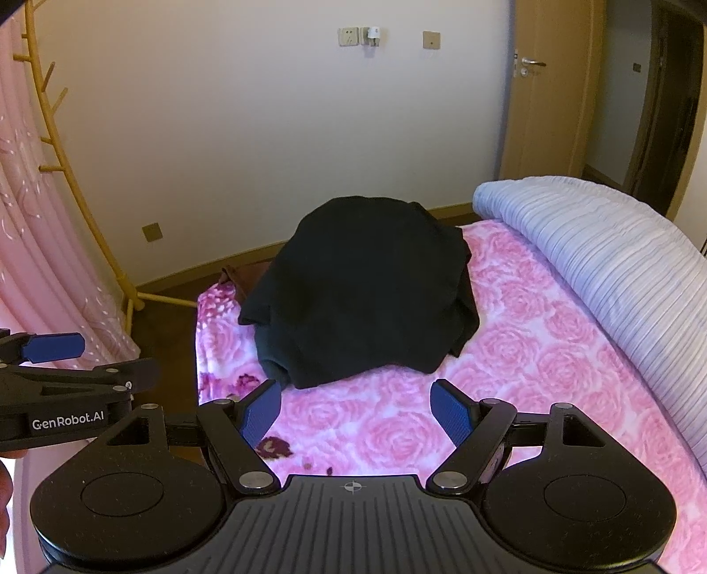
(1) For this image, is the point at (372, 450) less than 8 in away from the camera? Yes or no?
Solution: No
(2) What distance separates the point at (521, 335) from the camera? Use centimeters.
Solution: The camera is 59.7 cm from the point at (521, 335).
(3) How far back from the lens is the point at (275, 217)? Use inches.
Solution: Estimated at 61.5 in.
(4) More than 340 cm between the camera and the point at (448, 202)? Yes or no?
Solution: No
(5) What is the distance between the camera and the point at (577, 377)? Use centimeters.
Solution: 51.7 cm from the camera.
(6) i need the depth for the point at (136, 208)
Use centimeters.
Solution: Estimated at 122.8 cm.
